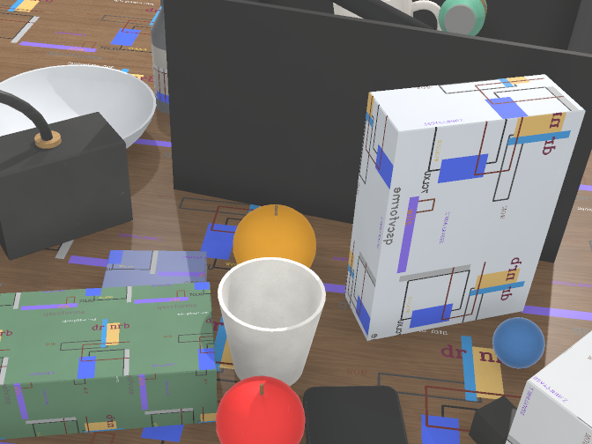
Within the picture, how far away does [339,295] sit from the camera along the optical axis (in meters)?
0.738

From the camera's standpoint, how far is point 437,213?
2.045 feet

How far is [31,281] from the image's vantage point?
2.404 feet

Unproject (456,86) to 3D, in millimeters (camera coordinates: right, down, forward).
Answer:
(125, -105, 621)

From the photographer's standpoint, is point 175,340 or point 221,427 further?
point 175,340

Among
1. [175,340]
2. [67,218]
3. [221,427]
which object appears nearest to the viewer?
[221,427]

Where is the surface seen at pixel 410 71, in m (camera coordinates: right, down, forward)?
(0.101, -0.133, 0.707)

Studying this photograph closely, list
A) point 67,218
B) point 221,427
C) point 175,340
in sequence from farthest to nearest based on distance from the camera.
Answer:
point 67,218
point 175,340
point 221,427

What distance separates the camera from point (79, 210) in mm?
764

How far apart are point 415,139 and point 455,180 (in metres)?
0.057

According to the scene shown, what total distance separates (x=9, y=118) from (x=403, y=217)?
515 mm

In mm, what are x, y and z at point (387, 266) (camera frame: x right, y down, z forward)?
(74, 36, 643)

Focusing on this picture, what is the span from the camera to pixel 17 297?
630mm

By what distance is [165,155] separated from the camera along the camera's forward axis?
35.65 inches

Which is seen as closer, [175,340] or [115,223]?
[175,340]

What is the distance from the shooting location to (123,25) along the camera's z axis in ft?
3.823

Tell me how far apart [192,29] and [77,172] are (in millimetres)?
168

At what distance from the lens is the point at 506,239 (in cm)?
66.5

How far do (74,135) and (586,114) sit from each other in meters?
0.464

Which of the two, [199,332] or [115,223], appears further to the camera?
[115,223]

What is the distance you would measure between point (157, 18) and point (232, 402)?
0.519m

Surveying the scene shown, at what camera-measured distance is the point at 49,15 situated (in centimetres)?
118.0

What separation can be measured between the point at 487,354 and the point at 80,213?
1.309 feet
